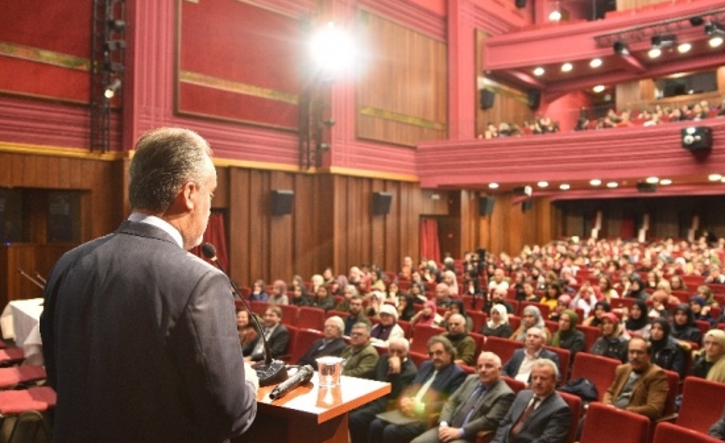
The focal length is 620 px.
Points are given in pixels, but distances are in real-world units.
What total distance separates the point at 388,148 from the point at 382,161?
15.5 inches

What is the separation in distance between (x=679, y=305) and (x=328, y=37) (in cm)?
809

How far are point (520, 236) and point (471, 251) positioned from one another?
12.0 feet

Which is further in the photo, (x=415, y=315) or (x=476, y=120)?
(x=476, y=120)

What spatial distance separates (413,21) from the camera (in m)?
14.5

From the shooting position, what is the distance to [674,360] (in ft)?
16.6

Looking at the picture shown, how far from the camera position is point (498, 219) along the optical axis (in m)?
17.4

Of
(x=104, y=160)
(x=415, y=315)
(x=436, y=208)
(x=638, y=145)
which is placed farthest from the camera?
(x=436, y=208)

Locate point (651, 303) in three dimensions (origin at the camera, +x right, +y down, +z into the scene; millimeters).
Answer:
(3389, 964, 7255)

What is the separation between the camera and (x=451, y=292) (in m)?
8.19

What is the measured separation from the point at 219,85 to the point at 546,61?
9313 mm

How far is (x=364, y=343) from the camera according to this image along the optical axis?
513cm

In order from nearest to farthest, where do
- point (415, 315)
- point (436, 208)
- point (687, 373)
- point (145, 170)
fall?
point (145, 170)
point (687, 373)
point (415, 315)
point (436, 208)

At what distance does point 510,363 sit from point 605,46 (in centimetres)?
1270

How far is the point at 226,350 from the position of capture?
1.09 m

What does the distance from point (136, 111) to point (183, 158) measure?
909 centimetres

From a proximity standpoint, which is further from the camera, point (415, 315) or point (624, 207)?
point (624, 207)

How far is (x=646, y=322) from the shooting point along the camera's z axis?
617 cm

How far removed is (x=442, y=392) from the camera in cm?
445

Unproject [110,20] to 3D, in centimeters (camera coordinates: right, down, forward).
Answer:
(-370, -295, 912)

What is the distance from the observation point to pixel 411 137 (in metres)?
14.5

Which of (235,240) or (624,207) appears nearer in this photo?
(235,240)

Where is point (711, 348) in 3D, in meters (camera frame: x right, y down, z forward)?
(2.61, 0.95, 4.64)
